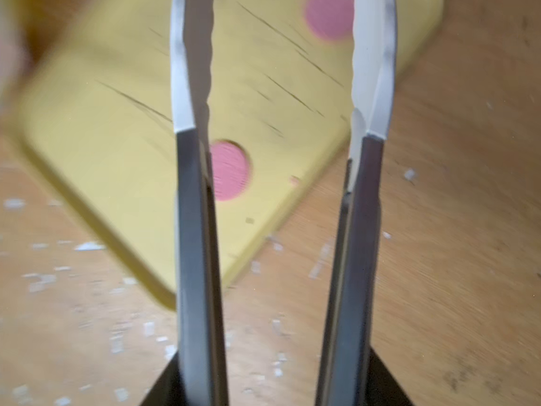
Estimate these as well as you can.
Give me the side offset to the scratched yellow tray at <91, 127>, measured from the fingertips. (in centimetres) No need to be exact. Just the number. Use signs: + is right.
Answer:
-14
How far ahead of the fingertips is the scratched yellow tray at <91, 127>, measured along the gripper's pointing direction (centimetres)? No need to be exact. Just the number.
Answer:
18
